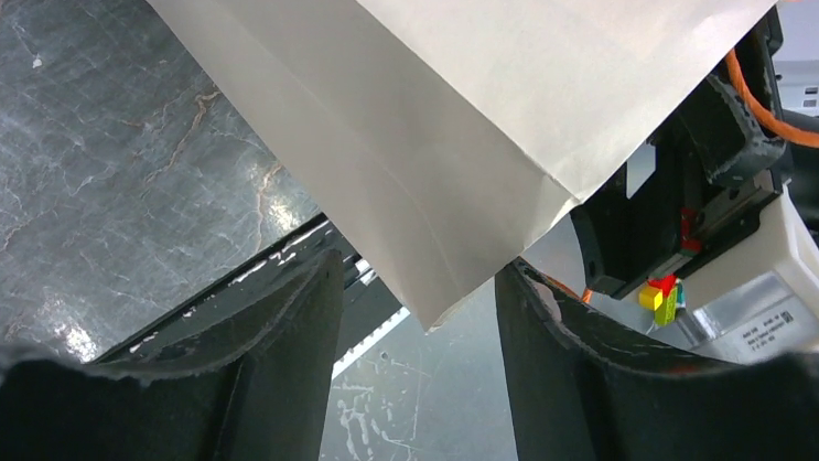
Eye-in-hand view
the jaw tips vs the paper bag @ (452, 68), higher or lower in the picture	lower
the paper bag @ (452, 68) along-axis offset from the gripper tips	11 mm
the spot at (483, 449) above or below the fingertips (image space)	below
